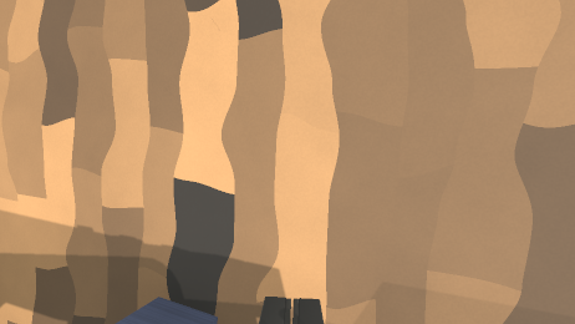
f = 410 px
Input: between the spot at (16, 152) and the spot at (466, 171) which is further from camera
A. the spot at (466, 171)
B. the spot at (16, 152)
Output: B.
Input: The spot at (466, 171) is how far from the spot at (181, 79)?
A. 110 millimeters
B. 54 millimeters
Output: A.
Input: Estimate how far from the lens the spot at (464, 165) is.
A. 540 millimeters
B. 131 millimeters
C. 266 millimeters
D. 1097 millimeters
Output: B.
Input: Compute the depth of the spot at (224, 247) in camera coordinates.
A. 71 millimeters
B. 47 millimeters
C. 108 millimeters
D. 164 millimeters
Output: D.
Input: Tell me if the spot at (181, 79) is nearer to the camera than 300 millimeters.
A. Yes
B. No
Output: A.
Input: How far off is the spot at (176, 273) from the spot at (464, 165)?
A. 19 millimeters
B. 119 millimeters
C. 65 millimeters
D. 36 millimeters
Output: B.
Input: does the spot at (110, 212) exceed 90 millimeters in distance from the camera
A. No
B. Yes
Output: B.
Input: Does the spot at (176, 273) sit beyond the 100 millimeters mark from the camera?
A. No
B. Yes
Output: B.
